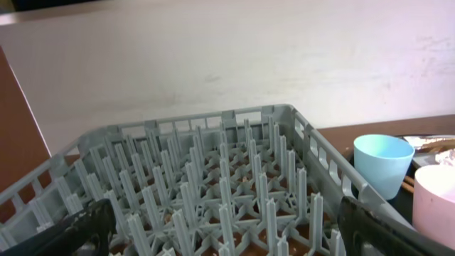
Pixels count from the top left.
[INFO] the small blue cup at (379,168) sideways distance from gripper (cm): 21.8 right
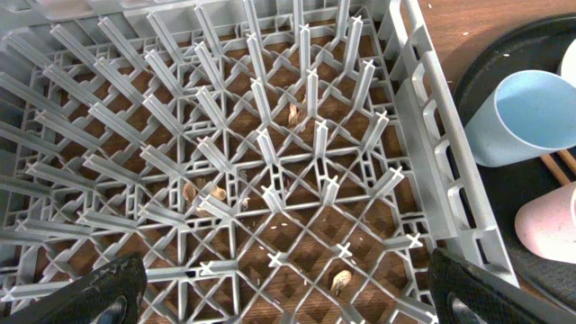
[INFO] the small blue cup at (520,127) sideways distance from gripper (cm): 24.1 right
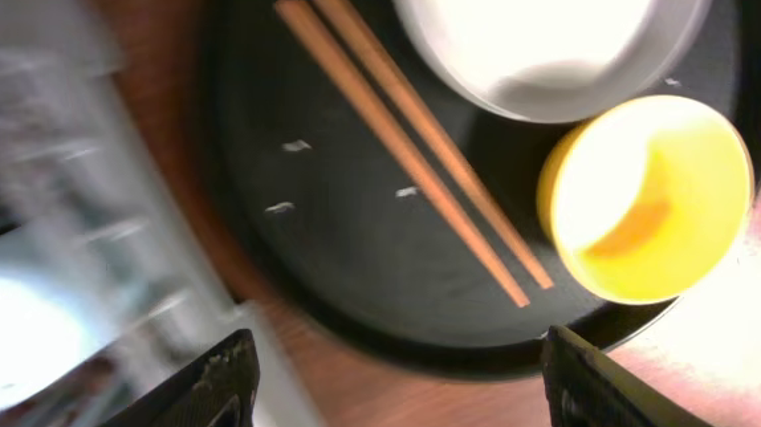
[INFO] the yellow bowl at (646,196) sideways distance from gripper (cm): 16.5 right
